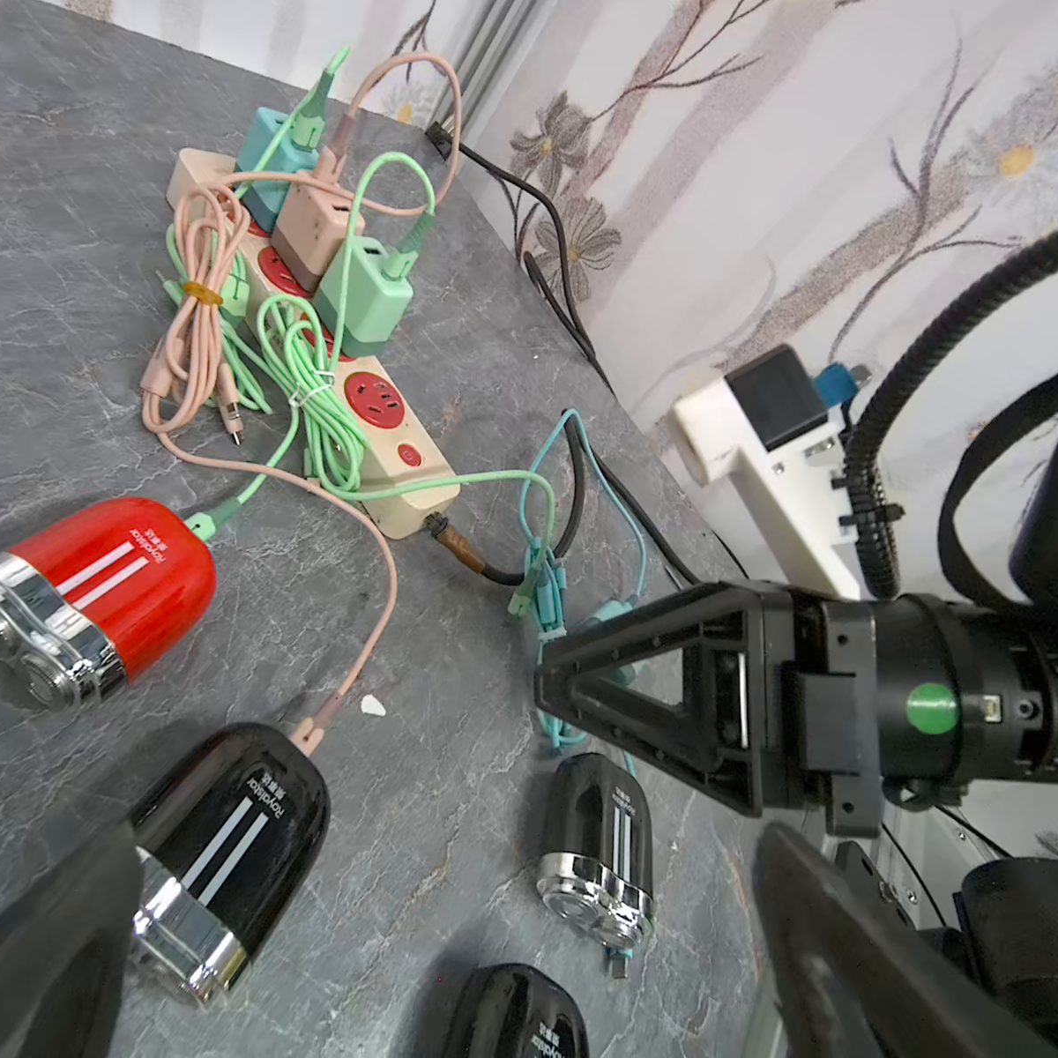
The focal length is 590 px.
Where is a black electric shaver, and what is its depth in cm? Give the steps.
Pixel: (596, 839)
Endpoints: (541, 852), (651, 852)
Size in the image = 651 - 541 = 110 px
Physical size: about 5.1 cm
Depth = focal length * physical size / size in the image = 590 * 5.1 / 110 = 27.4 cm
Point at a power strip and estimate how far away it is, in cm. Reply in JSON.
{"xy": [402, 457], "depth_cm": 31.9}
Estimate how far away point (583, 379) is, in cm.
57.7
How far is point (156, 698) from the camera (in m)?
0.216
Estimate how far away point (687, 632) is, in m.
0.200
